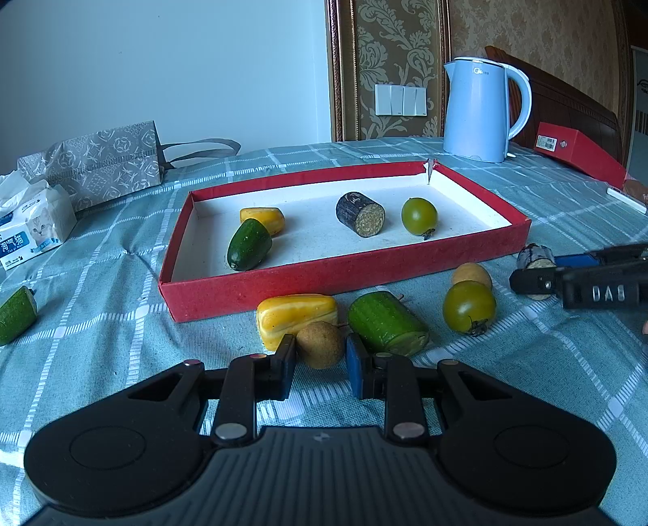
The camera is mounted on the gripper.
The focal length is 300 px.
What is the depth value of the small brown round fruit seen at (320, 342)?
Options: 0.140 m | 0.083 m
0.140 m
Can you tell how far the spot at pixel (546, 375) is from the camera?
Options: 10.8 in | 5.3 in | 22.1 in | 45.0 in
5.3 in
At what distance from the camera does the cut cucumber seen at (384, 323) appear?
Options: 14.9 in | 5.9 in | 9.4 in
5.9 in
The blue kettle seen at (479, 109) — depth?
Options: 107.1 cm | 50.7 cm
50.7 cm
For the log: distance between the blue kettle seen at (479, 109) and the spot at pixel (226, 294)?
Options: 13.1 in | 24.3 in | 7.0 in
24.3 in
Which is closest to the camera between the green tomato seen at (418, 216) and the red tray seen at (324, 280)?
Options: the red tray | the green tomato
the red tray
